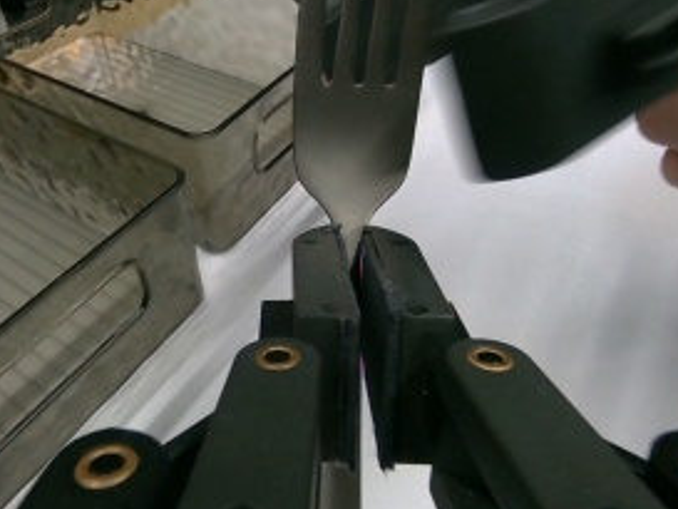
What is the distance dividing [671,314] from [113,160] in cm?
27.4

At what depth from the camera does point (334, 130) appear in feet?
0.33

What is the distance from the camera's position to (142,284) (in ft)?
0.68

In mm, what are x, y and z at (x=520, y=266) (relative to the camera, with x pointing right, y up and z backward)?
(94, -6, -289)

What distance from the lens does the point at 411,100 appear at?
98mm

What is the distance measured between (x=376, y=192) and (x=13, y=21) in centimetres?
39.8

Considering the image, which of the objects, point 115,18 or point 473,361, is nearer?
point 473,361

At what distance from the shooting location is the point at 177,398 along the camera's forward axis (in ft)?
0.74

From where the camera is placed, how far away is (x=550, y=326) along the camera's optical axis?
265 mm

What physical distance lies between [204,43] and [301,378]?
1.253ft

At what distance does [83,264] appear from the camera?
0.567 feet

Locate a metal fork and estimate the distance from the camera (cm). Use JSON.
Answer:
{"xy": [353, 100], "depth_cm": 9.7}

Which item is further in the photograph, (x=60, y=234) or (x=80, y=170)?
(x=60, y=234)

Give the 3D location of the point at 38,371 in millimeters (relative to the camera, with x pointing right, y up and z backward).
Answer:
(-131, -51, -228)

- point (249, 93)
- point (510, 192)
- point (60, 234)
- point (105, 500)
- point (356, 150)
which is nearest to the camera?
point (105, 500)

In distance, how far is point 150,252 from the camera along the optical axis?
0.20m

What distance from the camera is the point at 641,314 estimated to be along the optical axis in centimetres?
27.2

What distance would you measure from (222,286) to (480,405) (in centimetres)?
21.7
